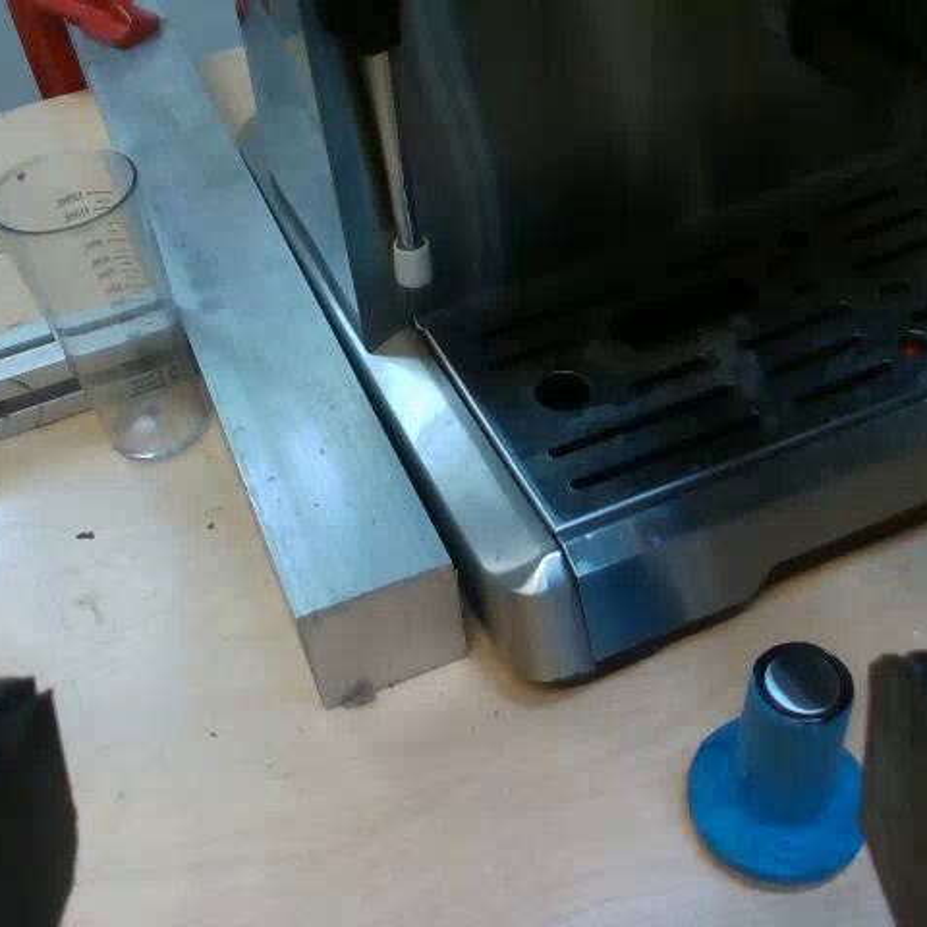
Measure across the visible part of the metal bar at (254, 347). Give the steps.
True size ≈ 5.0 cm
Opposite edges: (200, 368), (327, 321)
Size in the image = sqrt((327 - 200)^2 + (368 - 321)^2) = 135 px
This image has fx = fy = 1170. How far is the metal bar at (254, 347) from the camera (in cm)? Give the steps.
Depth = focal length * true size / size in the image = 1170 * 5.0 / 135 = 43.3 cm
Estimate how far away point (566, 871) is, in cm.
33.9
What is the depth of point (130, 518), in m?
0.454
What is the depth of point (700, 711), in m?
0.368
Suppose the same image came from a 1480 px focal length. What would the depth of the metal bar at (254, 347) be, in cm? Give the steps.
Depth = focal length * true size / size in the image = 1480 * 5.0 / 135 = 54.8 cm
